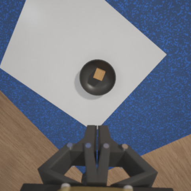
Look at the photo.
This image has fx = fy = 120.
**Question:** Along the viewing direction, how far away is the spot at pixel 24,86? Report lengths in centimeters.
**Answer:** around 39.7cm

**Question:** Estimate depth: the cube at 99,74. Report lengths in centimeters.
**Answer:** around 32.8cm

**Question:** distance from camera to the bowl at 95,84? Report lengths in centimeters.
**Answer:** around 36.7cm

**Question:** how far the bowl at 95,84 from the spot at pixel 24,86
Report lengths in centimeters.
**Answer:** around 24.7cm

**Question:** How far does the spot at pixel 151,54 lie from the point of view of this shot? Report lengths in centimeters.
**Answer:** around 32.8cm

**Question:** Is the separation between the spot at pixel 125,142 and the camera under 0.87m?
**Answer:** yep

